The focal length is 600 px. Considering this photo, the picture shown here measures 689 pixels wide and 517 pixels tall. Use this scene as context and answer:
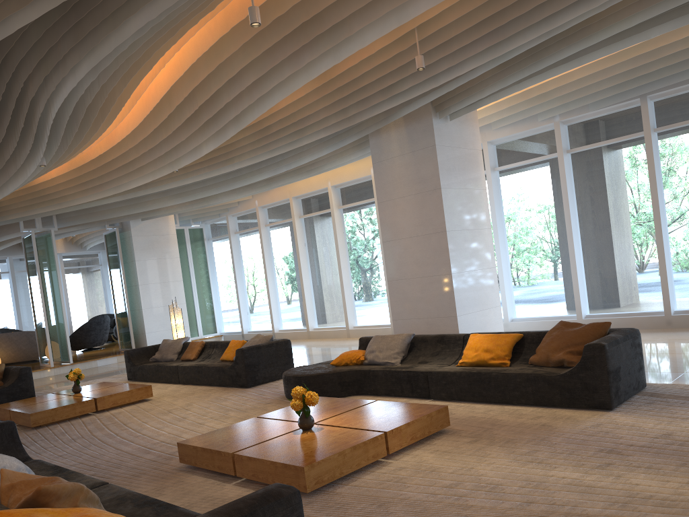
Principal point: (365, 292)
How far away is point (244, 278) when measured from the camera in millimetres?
16598

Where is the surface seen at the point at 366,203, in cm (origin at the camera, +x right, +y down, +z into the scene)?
(3, -198, 1322)

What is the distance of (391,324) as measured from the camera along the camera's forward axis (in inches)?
504

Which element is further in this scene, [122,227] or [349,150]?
[122,227]

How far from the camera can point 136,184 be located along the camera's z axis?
35.3 ft

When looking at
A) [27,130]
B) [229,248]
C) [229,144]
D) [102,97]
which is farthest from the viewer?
[229,248]

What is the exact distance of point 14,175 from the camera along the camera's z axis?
31.5 feet

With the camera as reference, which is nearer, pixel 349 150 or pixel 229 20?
pixel 229 20

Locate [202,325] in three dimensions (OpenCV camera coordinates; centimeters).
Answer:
(-464, 93, 1699)

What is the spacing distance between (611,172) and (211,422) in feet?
23.7

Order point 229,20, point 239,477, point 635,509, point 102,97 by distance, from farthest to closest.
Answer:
point 102,97 > point 229,20 > point 239,477 > point 635,509

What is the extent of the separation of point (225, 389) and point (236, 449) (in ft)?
14.1

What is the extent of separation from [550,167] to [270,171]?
515 centimetres

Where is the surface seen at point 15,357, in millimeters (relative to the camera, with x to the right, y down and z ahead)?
(-9234, 1692, 15741)

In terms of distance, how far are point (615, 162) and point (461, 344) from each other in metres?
4.82

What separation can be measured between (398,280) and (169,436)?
444cm

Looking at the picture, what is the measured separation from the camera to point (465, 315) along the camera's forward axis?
29.0 feet

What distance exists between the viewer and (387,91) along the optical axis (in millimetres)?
7559

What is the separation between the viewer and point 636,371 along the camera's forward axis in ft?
17.6

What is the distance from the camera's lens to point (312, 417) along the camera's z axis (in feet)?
15.7

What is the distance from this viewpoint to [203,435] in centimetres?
502

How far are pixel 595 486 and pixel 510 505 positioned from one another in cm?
54
